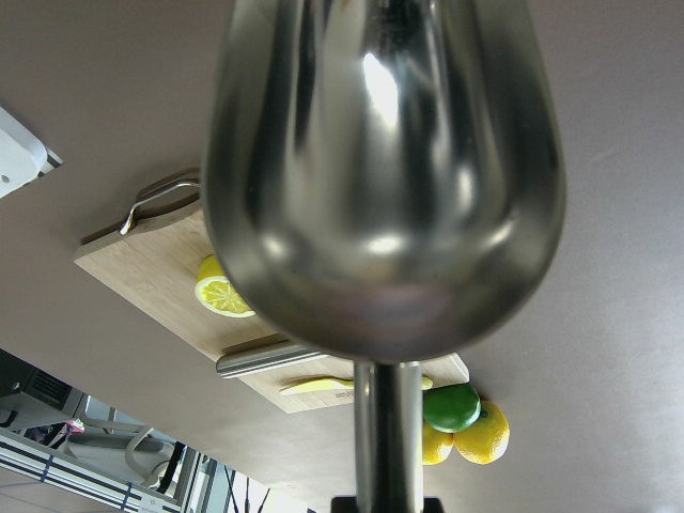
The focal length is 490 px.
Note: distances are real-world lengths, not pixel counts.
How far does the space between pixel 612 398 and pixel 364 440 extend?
0.573 meters

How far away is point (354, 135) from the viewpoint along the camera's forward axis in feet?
0.233

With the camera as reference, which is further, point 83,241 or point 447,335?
point 83,241

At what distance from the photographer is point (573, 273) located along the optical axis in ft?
1.343

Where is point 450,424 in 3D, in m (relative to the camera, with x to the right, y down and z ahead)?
(0.115, 0.183, 0.532)

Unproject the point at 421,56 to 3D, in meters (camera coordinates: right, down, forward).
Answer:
(0.011, -0.028, 0.071)

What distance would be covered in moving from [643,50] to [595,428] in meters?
0.512

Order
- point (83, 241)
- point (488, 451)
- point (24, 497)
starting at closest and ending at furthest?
point (83, 241), point (488, 451), point (24, 497)

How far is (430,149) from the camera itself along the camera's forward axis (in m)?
0.072

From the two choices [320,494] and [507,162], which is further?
[320,494]

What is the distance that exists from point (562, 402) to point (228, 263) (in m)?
0.592

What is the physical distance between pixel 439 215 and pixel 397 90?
1.9cm

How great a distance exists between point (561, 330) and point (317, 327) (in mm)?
448

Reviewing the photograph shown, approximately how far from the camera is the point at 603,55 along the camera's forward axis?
0.273 meters

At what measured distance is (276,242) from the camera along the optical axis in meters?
0.078

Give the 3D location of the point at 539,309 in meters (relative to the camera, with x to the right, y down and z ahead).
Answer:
(0.178, 0.050, 0.450)

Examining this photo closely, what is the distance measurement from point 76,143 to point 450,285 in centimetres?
35.1

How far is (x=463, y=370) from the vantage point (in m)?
0.519

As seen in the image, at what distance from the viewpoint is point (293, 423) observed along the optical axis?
0.692 m

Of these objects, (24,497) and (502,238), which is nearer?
(502,238)

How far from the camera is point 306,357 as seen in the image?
466 mm

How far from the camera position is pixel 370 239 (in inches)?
2.84

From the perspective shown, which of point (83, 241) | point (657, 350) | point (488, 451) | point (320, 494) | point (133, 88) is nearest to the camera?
point (133, 88)
